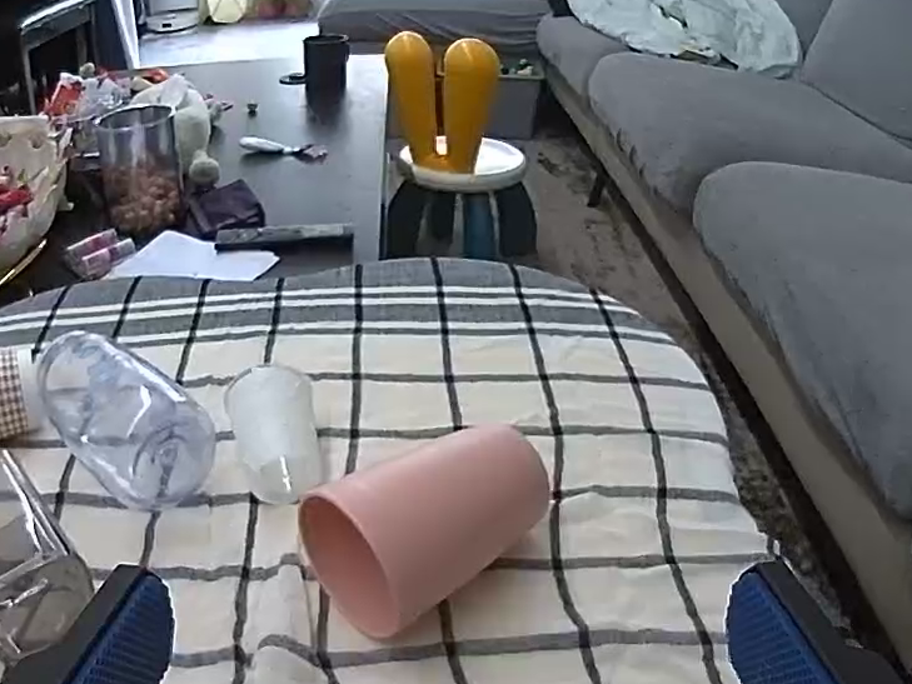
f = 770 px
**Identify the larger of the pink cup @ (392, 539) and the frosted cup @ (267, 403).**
pink cup

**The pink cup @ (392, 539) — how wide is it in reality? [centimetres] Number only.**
6.4

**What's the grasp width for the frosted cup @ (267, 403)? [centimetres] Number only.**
4.3

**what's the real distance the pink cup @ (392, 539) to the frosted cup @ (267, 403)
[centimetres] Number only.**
13.5

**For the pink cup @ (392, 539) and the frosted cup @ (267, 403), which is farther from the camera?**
frosted cup

